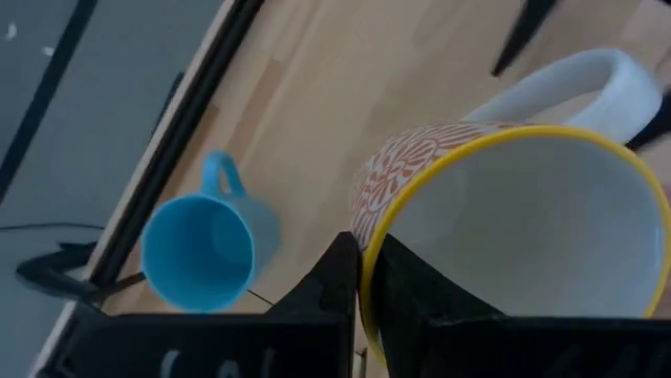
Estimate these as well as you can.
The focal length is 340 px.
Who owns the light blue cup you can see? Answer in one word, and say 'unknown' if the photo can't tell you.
Unknown
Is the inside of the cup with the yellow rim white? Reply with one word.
Yes
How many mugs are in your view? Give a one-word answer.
Two
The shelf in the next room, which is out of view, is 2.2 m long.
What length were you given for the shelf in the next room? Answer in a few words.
2.2 m
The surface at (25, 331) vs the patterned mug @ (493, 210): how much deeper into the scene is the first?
44.2 in.
